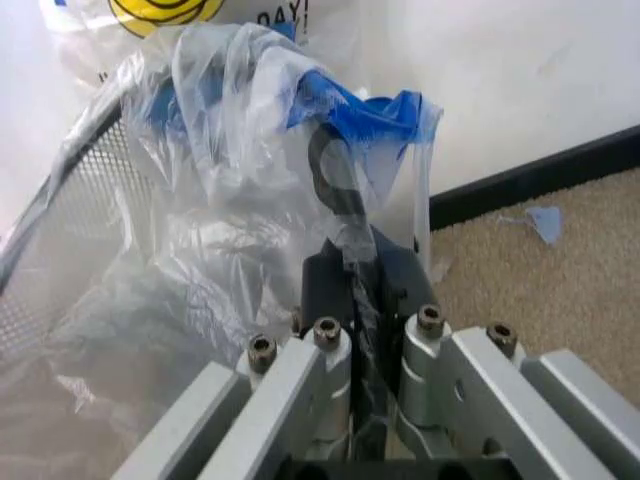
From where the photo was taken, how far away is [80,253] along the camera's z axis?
0.184 metres

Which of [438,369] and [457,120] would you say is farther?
[457,120]

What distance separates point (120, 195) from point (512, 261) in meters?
0.455

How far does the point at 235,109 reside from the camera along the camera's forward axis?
0.413 feet

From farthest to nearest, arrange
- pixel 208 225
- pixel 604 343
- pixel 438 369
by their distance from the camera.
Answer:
pixel 604 343
pixel 208 225
pixel 438 369

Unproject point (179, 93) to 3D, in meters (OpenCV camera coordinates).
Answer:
(-0.059, -0.049, 0.141)

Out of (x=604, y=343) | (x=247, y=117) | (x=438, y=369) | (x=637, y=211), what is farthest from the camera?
(x=637, y=211)

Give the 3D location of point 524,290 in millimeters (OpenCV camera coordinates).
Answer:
(267, 45, 411)

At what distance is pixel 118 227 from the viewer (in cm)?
18.5

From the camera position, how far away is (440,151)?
43.0 cm

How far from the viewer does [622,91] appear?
0.387 m

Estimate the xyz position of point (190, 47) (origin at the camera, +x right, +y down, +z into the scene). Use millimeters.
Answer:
(-53, -62, 136)

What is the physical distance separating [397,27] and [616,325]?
0.345m

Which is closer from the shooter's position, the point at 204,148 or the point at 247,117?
the point at 247,117

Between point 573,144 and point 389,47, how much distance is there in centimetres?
28.2

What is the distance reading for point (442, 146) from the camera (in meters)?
0.426

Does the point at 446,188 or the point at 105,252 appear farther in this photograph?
the point at 446,188

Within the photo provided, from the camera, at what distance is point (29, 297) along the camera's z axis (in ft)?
0.589

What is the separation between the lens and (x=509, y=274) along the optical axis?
0.429 metres

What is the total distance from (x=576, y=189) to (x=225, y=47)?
0.516 metres

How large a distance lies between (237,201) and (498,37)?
340 millimetres

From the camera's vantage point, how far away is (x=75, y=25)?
29.6 cm

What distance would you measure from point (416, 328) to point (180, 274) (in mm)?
141
